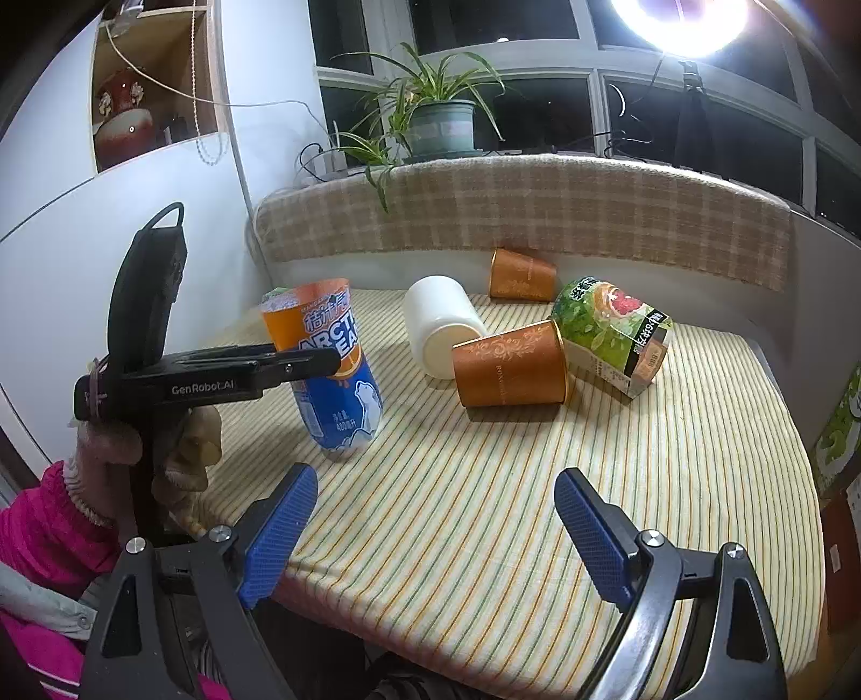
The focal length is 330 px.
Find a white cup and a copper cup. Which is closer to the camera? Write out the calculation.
White cup: pixel (440, 317), depth ~ 27.8 cm
Copper cup: pixel (515, 368), depth ~ 23.8 cm
Comparison: 23.8 < 27.8
Closer: copper cup
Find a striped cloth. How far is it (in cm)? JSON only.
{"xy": [435, 547], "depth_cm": 18.4}
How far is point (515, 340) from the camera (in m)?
0.244
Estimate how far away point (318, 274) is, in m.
0.601
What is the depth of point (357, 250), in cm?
53.0
